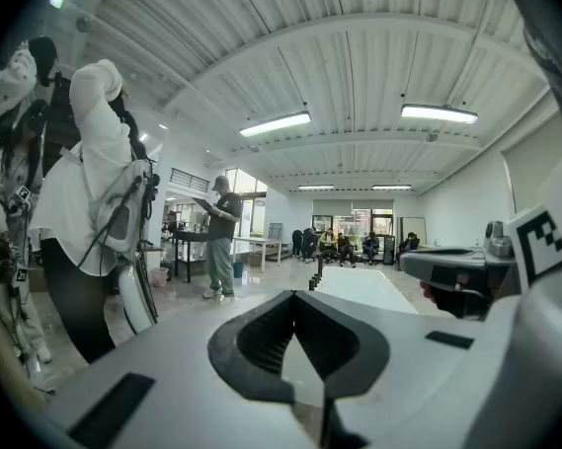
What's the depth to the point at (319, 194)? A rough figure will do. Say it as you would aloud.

Five hundred ninety centimetres

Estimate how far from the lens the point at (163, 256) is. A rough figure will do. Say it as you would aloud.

Two hundred forty-seven centimetres

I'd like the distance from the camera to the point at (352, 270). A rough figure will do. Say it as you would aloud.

One hundred eighty centimetres

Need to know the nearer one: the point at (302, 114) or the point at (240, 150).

The point at (302, 114)

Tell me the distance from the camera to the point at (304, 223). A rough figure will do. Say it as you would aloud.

Six hundred twelve centimetres

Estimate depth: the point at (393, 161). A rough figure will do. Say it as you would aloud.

Three hundred five centimetres

